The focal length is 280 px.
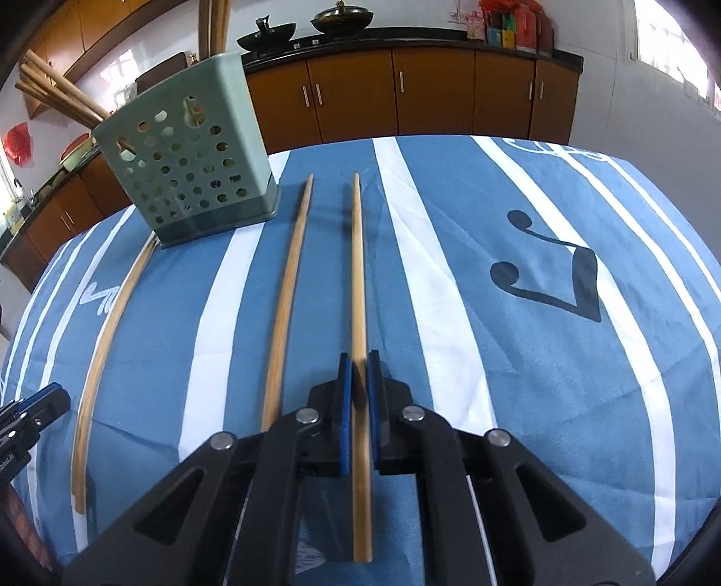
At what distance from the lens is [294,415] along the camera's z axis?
7.7 centimetres

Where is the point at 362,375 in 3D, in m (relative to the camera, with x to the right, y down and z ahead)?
(0.001, 0.038, 0.124)

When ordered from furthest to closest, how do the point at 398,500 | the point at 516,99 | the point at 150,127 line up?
the point at 516,99 > the point at 150,127 > the point at 398,500

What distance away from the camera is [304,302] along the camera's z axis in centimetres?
15.8

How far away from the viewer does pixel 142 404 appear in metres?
0.122

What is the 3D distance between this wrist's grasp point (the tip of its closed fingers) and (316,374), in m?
0.022

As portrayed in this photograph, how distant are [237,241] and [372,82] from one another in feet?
3.915

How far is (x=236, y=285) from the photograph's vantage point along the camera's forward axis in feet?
0.569

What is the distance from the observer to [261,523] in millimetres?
38

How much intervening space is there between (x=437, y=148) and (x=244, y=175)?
0.213 meters

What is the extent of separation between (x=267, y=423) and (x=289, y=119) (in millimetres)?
1315

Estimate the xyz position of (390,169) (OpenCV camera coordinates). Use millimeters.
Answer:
(30, -121, 249)

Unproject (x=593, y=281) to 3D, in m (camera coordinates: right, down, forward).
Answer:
(0.162, -0.009, 0.141)

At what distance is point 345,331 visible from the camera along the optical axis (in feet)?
0.470

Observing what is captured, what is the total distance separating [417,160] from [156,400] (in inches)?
11.85

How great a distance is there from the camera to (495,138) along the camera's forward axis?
0.969ft

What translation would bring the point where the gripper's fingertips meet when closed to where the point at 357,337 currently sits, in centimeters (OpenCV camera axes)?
(-0.2, -1.5, 0.8)

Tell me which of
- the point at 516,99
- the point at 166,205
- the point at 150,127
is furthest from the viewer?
the point at 516,99

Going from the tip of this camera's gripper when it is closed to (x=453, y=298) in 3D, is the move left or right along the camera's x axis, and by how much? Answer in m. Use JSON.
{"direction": "right", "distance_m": 0.051}

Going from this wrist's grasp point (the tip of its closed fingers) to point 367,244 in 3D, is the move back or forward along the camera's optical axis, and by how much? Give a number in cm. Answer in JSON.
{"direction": "forward", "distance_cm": 5.3}

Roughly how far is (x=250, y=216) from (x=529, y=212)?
0.764ft

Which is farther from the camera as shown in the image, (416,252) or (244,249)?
(244,249)

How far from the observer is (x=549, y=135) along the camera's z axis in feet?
3.807

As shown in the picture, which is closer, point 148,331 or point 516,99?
point 148,331

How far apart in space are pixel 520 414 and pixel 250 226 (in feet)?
0.751

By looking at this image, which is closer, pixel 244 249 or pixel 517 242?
pixel 517 242

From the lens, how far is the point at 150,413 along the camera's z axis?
11.9 centimetres
